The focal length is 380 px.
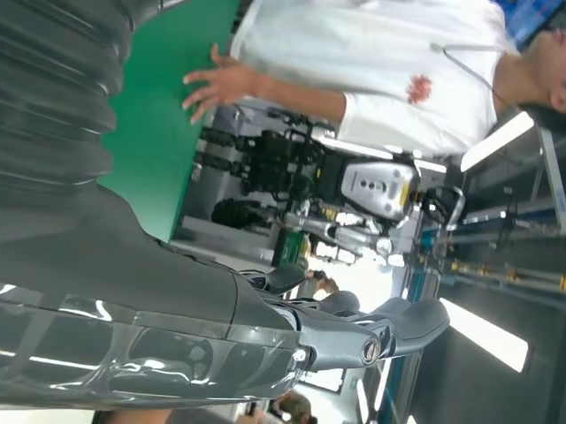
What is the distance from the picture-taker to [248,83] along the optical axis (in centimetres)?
91.1

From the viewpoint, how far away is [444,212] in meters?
2.200

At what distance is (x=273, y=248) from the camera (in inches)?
117.80

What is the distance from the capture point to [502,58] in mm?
978

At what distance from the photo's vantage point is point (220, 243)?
9.613ft

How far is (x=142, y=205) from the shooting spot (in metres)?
0.849

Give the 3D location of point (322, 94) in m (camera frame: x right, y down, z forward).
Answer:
(0.099, -0.289, 0.940)

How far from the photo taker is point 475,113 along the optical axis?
0.979 meters

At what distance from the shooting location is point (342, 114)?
942mm

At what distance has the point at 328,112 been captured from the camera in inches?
37.21
